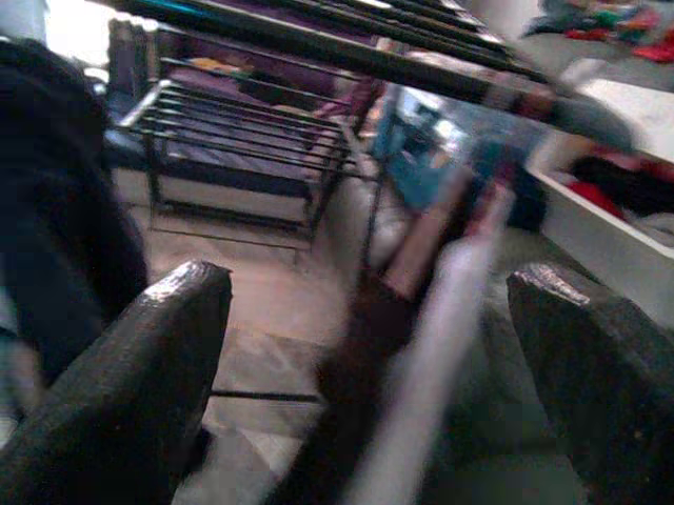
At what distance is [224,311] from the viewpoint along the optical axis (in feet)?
0.33

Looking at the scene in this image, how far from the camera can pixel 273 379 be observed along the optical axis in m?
1.04

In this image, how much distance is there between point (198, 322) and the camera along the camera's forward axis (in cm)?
8.0

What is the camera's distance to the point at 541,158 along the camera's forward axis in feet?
2.71

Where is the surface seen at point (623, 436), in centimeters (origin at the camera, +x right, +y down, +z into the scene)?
(4.3, 2.9, 6.5)

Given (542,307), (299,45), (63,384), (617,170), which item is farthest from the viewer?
(617,170)

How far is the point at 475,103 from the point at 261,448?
82.5 cm

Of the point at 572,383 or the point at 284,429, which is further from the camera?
the point at 284,429

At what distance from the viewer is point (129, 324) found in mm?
69

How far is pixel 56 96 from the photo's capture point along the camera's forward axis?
259 mm

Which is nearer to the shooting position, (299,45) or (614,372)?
(614,372)

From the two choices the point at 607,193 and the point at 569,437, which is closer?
the point at 569,437

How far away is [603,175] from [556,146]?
98 millimetres

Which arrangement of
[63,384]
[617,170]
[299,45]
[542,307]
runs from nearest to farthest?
[63,384] < [542,307] < [299,45] < [617,170]

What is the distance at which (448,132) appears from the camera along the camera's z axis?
37.07 inches

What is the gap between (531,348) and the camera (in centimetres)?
9.2

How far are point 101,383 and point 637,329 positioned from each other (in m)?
0.08

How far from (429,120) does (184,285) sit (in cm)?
101.2

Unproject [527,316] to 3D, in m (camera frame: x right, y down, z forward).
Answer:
(0.041, 0.015, 0.092)

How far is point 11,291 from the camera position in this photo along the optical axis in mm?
214

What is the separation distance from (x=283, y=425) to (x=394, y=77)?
84.3 cm

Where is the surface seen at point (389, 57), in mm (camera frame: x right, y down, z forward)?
(34, -126, 284)
